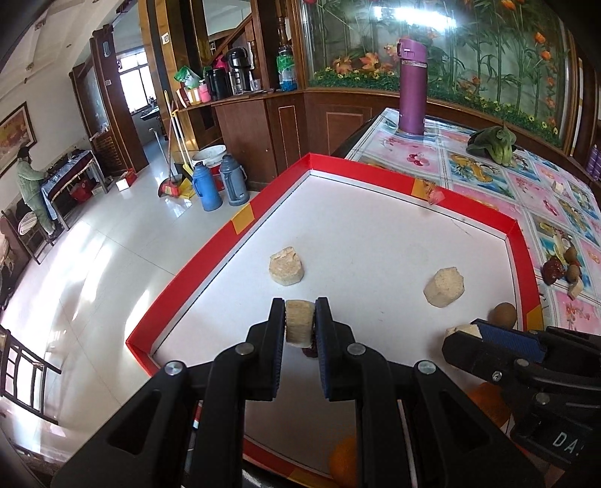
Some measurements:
further back: the spot at [392, 356] or the spot at [395, 225] ... The spot at [395, 225]
the spot at [268, 68] to the spot at [159, 336] depth separation ... 99.3 cm
viewer distance to the spot at [138, 91] ... 307.5 cm
